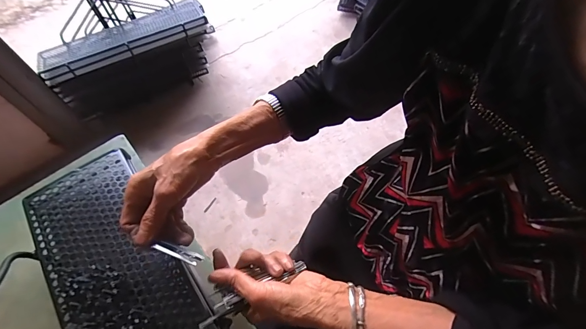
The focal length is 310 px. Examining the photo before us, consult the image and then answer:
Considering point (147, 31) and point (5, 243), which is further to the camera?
point (147, 31)

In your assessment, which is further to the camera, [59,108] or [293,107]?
[59,108]

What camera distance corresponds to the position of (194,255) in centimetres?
33.6

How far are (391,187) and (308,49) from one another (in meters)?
1.383

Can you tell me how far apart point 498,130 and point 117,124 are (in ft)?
5.105

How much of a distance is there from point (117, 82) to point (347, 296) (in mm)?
1344

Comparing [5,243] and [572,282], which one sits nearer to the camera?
[572,282]

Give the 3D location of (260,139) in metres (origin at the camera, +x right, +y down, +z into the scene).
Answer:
(-0.043, -0.034, 0.408)

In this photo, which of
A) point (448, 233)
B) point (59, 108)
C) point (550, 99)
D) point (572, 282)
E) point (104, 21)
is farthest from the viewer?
point (104, 21)

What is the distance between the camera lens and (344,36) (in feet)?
5.623

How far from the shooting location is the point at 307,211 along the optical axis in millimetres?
1166

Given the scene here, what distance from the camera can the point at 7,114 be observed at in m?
1.128

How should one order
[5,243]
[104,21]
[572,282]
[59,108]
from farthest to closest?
[104,21] > [59,108] > [5,243] > [572,282]

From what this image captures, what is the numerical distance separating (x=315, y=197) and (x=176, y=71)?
2.817 feet

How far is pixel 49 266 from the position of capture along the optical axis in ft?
1.267

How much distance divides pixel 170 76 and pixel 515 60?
4.747 feet

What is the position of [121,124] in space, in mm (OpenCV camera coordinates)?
(-799, -189, 1436)

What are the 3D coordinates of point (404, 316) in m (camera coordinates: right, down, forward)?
(0.109, 0.149, 0.300)

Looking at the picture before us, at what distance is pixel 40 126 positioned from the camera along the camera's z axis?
48.08 inches

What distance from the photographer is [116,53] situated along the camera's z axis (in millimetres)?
1192

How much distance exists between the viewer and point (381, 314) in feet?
0.994

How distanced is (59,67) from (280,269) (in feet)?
4.077

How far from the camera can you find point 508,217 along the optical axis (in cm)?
25.6
